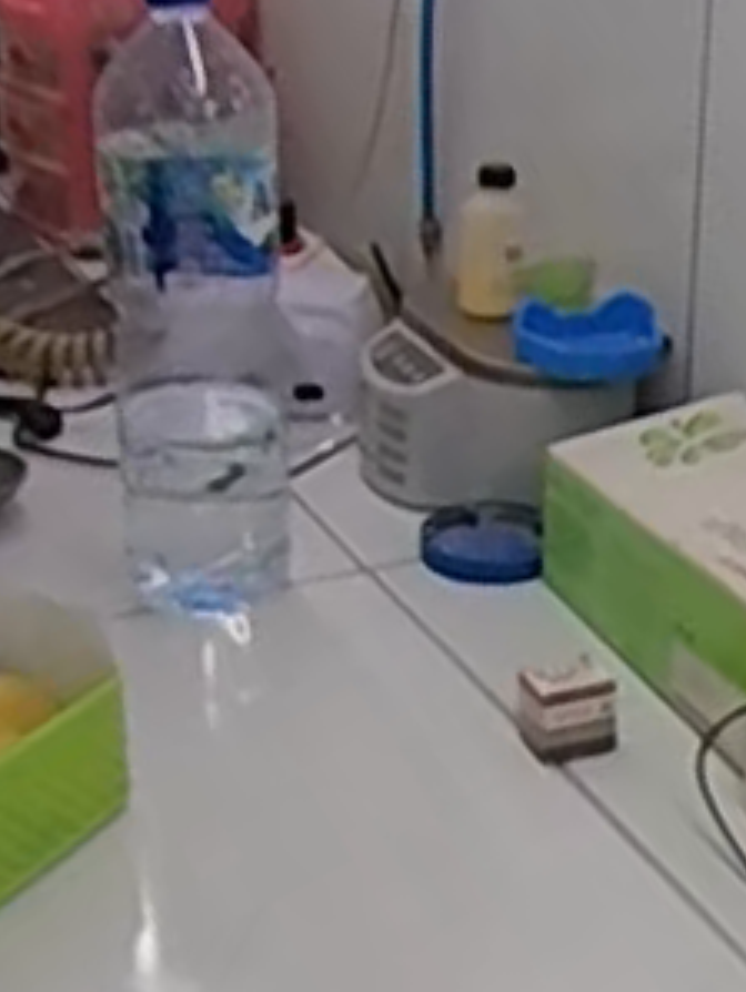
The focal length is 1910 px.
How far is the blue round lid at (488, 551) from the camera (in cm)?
104.1
